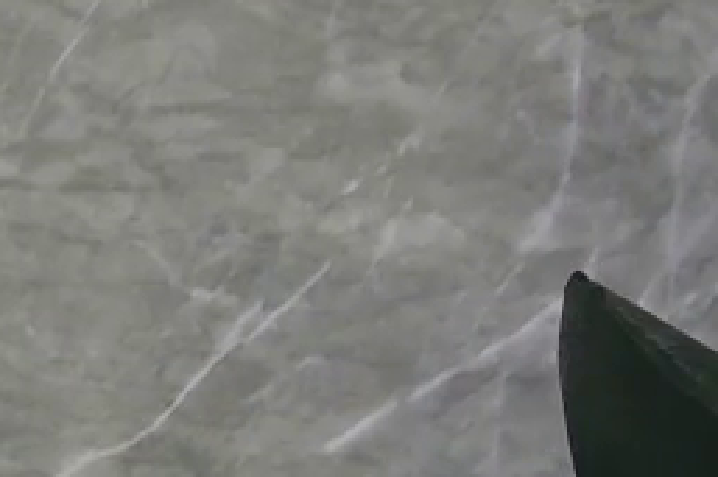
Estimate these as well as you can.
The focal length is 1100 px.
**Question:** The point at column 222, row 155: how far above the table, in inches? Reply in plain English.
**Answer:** Relative to the table, the height of the point at column 222, row 155 is 0.0 inches.

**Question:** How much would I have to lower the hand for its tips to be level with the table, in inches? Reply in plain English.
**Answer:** The tool tip's height over the table is 6.0 inches.

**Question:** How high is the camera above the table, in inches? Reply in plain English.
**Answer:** The lens's height over the table is 11.5 inches.

